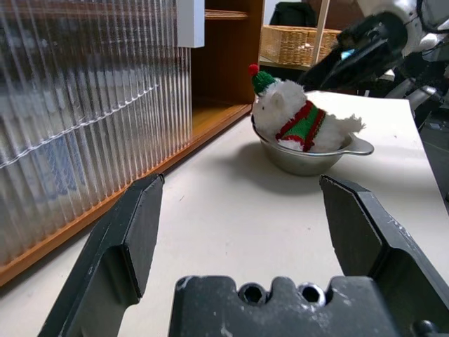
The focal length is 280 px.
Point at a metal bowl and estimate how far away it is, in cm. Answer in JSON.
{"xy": [298, 163], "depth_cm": 30.4}
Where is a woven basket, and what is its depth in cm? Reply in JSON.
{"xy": [293, 38], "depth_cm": 101.5}
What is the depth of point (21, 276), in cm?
18.2
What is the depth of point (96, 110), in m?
0.209
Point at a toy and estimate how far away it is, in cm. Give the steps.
Position in the image: (287, 119)
Endpoints: (280, 144), (306, 97)
Size in the image = √((306 − 280)² + (144 − 97)²) = 54 px
Actual size ≈ 6.1 cm
Distance = focal length × actual size / size in the image = 280 × 6.1 / 54 = 31.6 cm
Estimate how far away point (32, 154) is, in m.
0.173
